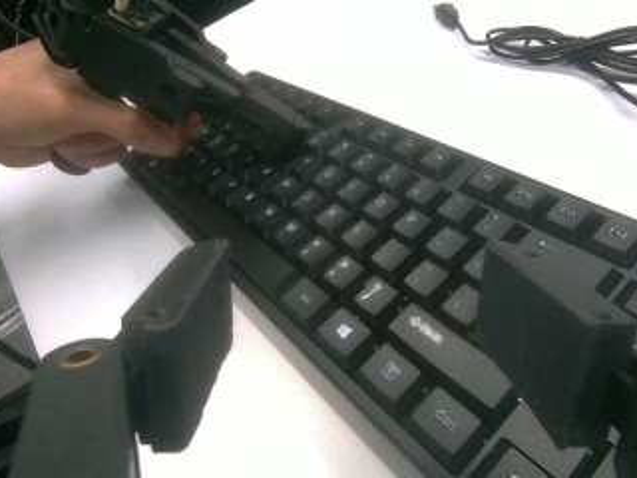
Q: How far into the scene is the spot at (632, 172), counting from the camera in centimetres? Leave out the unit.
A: 21.1
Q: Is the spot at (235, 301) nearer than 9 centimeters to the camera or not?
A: nope
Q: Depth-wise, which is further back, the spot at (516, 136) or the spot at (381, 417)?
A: spot at (516, 136)
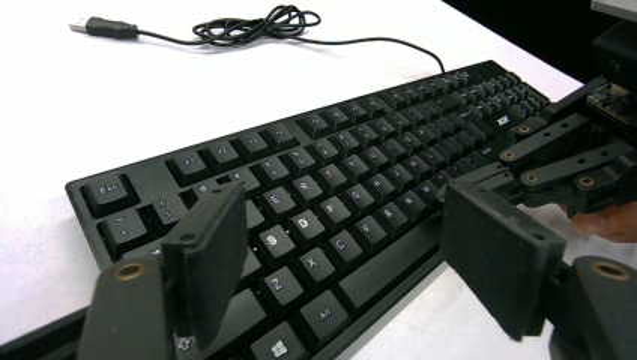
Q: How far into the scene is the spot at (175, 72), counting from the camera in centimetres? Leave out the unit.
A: 24.7
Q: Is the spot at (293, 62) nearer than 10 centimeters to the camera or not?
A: nope
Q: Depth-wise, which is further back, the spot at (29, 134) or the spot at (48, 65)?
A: spot at (48, 65)
